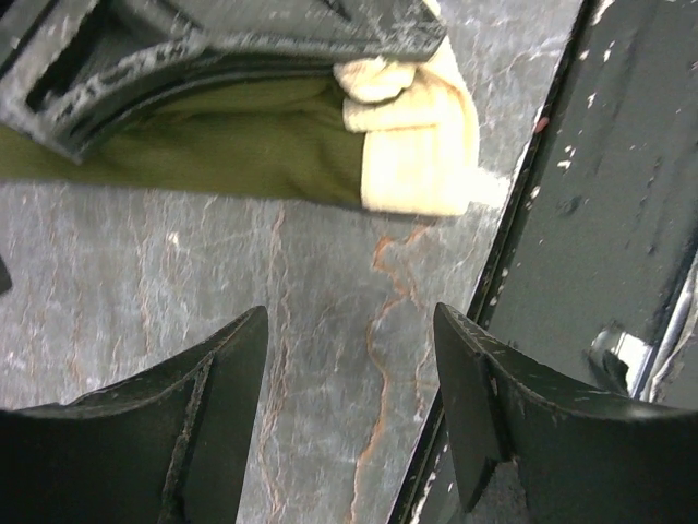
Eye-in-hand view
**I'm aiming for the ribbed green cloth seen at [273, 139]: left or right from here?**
The lateral correction needed for the ribbed green cloth seen at [273, 139] is to the left.

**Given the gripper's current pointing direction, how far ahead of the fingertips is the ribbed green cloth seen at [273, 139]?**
Along the gripper's pointing direction, the ribbed green cloth seen at [273, 139] lies ahead of the fingertips by 5.7 centimetres.

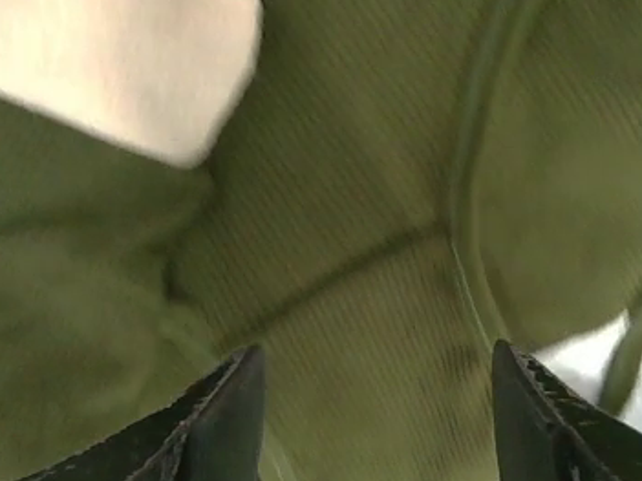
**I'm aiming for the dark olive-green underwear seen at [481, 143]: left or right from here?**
The lateral correction needed for the dark olive-green underwear seen at [481, 143] is to the right.

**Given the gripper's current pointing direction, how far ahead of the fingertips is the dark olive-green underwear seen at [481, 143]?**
Along the gripper's pointing direction, the dark olive-green underwear seen at [481, 143] lies ahead of the fingertips by 4.4 centimetres.

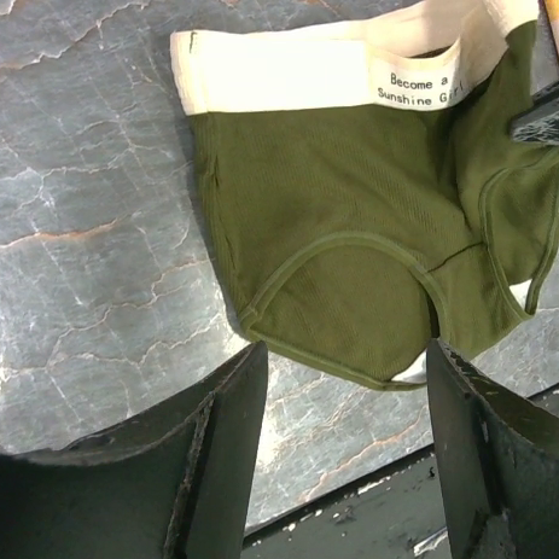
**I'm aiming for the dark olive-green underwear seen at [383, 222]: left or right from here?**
The lateral correction needed for the dark olive-green underwear seen at [383, 222] is to the right.

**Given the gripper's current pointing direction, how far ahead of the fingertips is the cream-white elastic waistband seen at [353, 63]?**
Along the gripper's pointing direction, the cream-white elastic waistband seen at [353, 63] lies ahead of the fingertips by 19.8 centimetres.

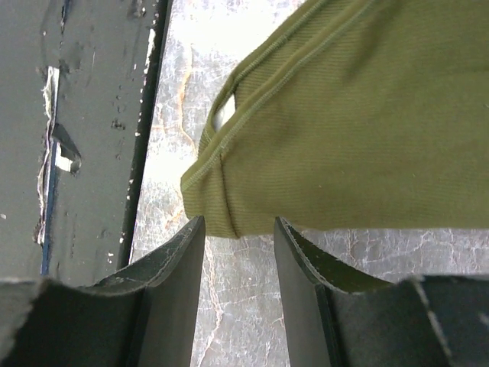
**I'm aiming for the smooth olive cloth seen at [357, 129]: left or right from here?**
The lateral correction needed for the smooth olive cloth seen at [357, 129] is to the right.

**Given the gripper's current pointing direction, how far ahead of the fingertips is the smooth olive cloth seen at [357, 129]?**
Along the gripper's pointing direction, the smooth olive cloth seen at [357, 129] lies ahead of the fingertips by 4.5 centimetres.

